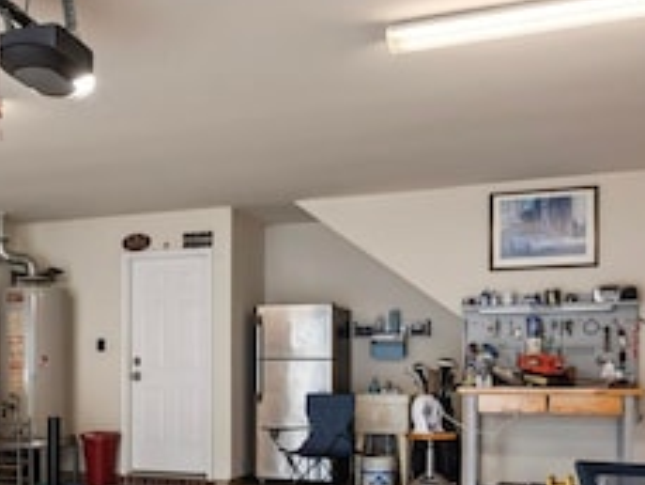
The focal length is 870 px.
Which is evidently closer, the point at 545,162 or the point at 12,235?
the point at 545,162

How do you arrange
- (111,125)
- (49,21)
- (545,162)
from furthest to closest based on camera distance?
(545,162)
(111,125)
(49,21)

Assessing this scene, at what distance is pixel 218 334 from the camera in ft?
25.3

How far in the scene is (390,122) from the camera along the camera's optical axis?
17.7 feet

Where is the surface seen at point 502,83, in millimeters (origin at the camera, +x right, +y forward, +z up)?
(850, 4816, 762)

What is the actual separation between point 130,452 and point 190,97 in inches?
164

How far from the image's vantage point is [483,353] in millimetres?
7080

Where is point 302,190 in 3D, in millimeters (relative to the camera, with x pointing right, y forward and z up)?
(-198, 7205, 395)

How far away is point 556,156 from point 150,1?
12.4ft

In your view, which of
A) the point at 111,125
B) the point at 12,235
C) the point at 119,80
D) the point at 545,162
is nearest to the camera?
the point at 119,80

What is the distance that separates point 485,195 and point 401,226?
669 mm

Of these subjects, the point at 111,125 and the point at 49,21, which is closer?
the point at 49,21

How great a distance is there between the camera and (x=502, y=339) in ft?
23.6

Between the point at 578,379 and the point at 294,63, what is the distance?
390 cm

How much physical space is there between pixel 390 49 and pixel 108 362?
4853mm

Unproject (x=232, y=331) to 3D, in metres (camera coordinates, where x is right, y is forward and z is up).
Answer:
(-0.81, 7.68, -0.79)

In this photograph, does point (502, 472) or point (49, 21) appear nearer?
point (49, 21)

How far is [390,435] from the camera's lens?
7762 millimetres

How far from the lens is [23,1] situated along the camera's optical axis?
3.43 metres

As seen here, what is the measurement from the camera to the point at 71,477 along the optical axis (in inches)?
286

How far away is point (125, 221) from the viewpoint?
8059 millimetres

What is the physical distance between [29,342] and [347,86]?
4224 mm

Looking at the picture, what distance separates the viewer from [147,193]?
7.13 meters
